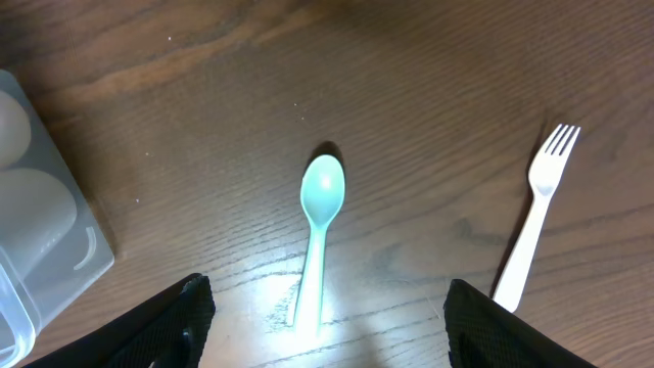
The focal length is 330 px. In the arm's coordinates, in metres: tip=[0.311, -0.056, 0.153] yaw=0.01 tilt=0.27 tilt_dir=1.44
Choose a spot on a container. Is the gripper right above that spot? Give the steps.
Container: at (55, 250)
Going straight down, the gripper lands at: (317, 195)
Offset right in the picture ≈ -0.172 m
Offset up in the picture ≈ -0.029 m
Picture right, in the arm's axes = (cos(yaw), sin(yaw)) = (cos(0.01), sin(0.01)) = (1.000, 0.010)
Picture up, in the arm's axes = (-sin(yaw), cos(yaw)) = (-0.010, 1.000)
Move = offset right × picture right + offset up × picture up = -0.172 × (1.000, 0.010) + (-0.029) × (-0.010, 1.000) = (-0.172, -0.031) m
Target = tip + move = (0.311, -0.056) + (-0.172, -0.031) = (0.139, -0.087) m
Distance to move = √((-0.172)² + (-0.031)²) = 0.175 m
Lined up (within 0.02 m)? 0.175 ≥ 0.02, so no
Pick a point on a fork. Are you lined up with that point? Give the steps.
Fork: at (548, 165)
Going straight down, the gripper lands at: (317, 195)
Offset right in the picture ≈ 0.175 m
Offset up in the picture ≈ 0.023 m
Picture right, in the arm's axes = (cos(yaw), sin(yaw)) = (cos(0.01), sin(0.01)) = (1.000, 0.010)
Picture up, in the arm's axes = (-sin(yaw), cos(yaw)) = (-0.010, 1.000)
Move = offset right × picture right + offset up × picture up = 0.175 × (1.000, 0.010) + 0.023 × (-0.010, 1.000) = (0.175, 0.025) m
Target = tip + move = (0.311, -0.056) + (0.175, 0.025) = (0.486, -0.031) m
Distance to move = √(0.175² + 0.025²) = 0.177 m
Lined up (within 0.02 m)? 0.177 ≥ 0.02, so no
